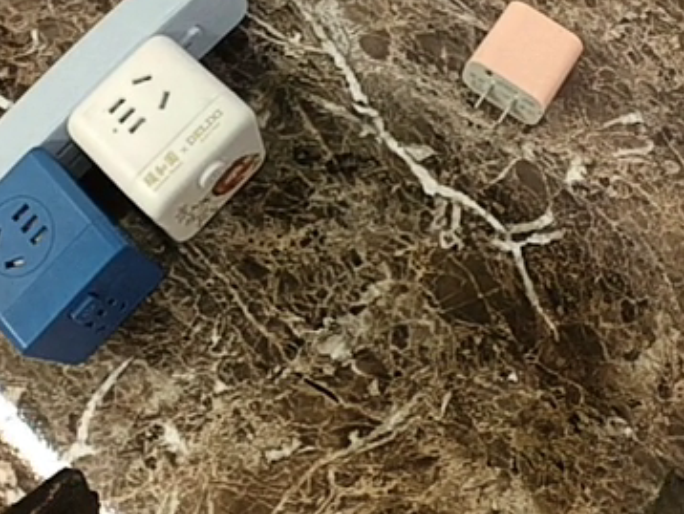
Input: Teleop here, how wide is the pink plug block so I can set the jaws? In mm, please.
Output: Approx. 42 millimetres.
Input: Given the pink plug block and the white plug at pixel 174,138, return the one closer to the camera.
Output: The white plug.
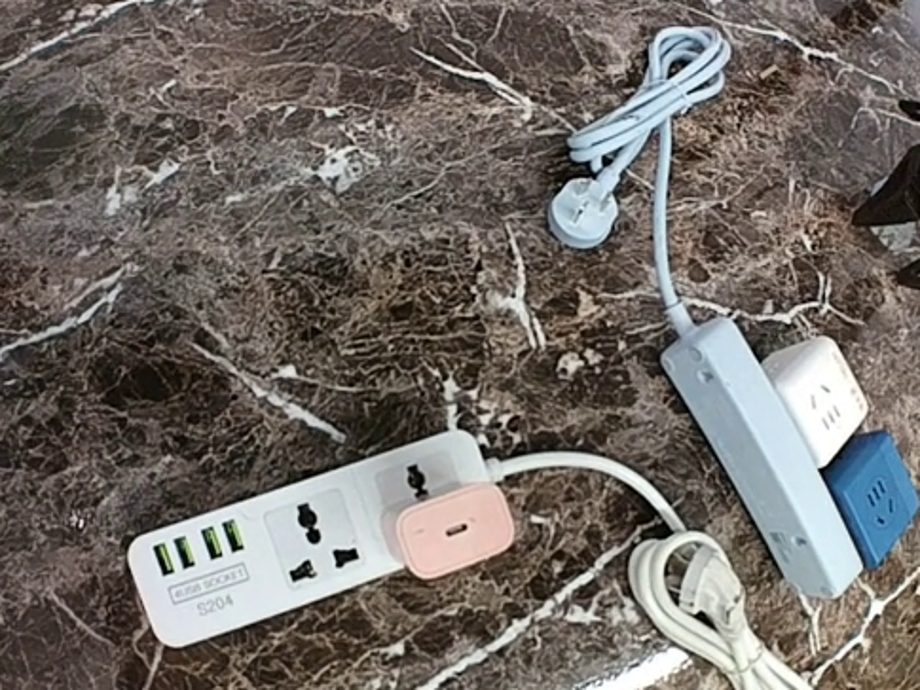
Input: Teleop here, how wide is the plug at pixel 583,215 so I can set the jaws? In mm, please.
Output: Approx. 34 millimetres.
